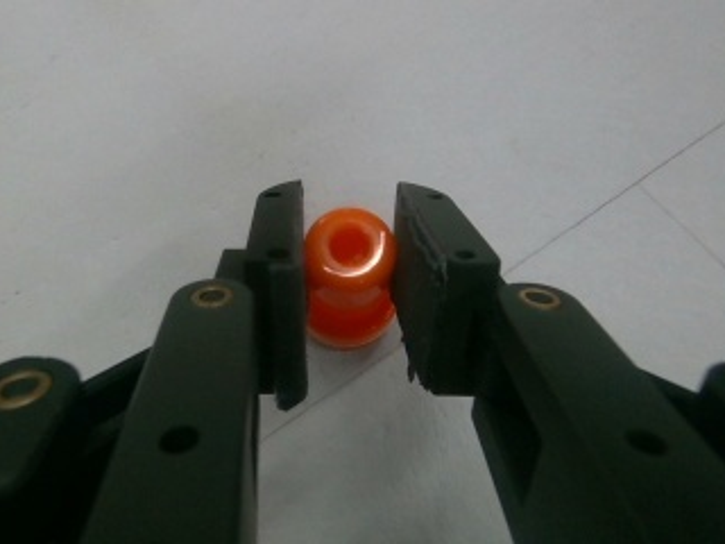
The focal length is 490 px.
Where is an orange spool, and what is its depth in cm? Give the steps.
Position in the image: (350, 241)
Endpoints: (351, 209), (351, 347)
Size in pixels = 347 - 209 = 138 px
True size: about 3.2 cm
Distance = focal length * true size / size in pixels = 490 * 3.2 / 138 = 11.4 cm
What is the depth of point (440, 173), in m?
0.139
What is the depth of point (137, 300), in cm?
13.0
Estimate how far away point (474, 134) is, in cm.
14.3
